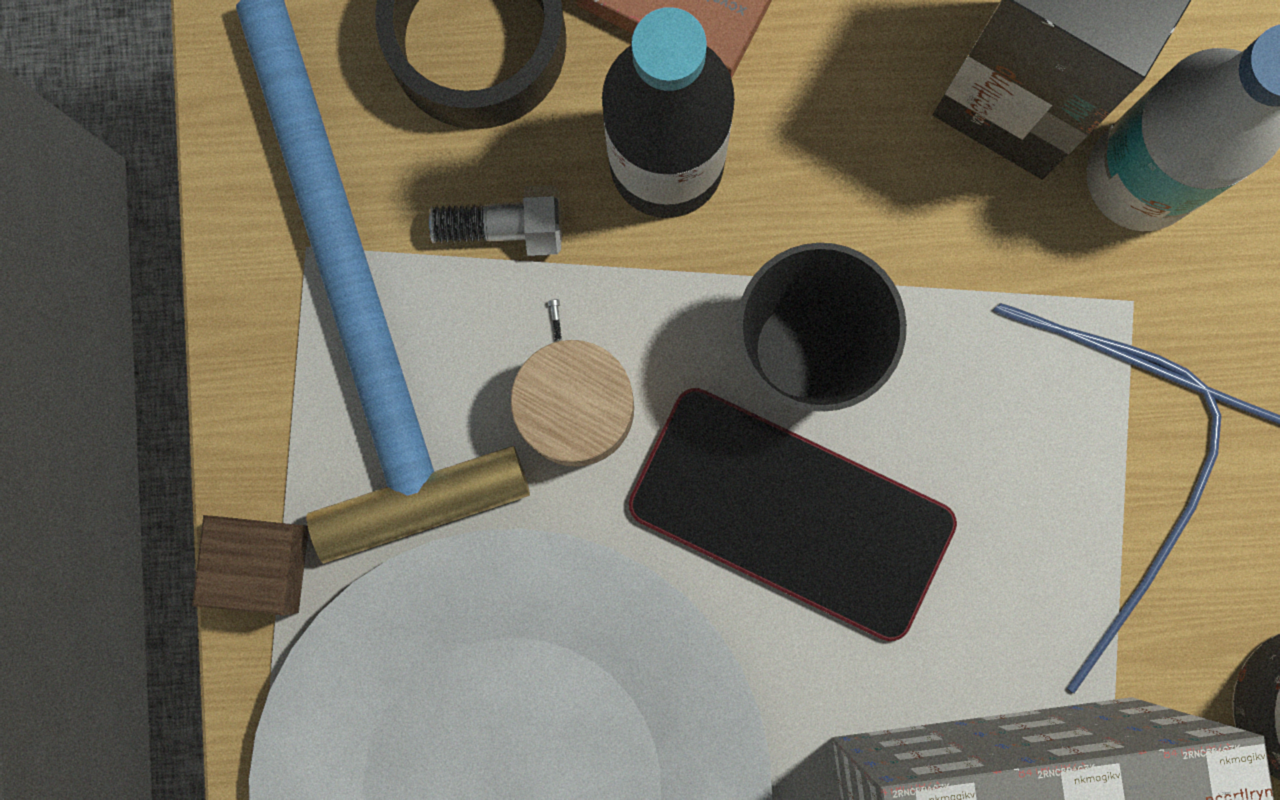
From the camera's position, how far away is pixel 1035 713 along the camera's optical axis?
963 millimetres

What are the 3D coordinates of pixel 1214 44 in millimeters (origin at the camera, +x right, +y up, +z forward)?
(300, 186, 1009)

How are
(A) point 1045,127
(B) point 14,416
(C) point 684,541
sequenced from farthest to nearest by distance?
1. (B) point 14,416
2. (C) point 684,541
3. (A) point 1045,127

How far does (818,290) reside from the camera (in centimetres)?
97.1

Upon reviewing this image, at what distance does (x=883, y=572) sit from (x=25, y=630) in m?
0.753

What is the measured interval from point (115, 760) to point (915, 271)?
0.963 metres

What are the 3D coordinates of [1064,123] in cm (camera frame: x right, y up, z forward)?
(19.8, 12.9, 90.0)

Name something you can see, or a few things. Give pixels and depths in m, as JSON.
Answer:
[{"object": "cup", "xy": [821, 327], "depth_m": 0.993}]

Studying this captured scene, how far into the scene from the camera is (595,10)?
1004 millimetres

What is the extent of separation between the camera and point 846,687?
0.982 metres

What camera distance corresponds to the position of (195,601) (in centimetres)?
94.4

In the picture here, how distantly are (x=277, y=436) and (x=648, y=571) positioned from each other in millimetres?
205

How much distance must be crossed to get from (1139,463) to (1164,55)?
214mm

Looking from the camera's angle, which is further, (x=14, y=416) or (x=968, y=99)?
(x=14, y=416)

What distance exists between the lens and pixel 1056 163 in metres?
0.963

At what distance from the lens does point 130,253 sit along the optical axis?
180.7 cm

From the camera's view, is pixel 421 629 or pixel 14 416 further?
pixel 14 416

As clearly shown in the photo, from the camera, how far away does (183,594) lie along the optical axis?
1.781 metres
